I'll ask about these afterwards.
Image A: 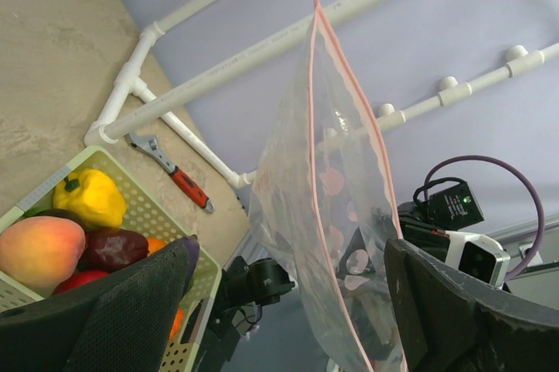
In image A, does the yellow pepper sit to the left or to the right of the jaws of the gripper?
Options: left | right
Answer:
left
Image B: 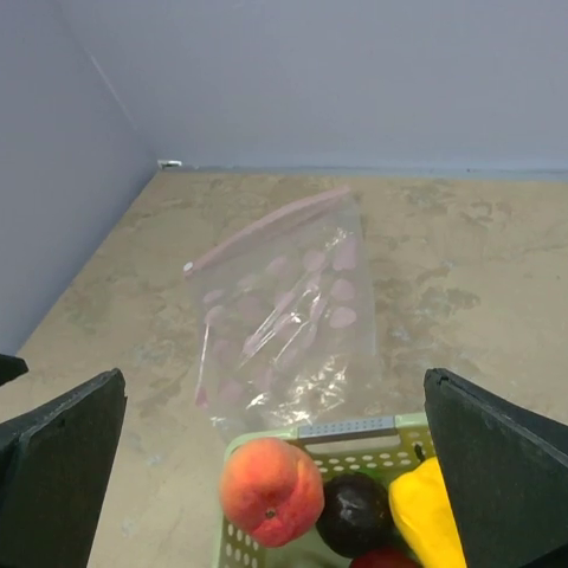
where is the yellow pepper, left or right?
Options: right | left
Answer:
right
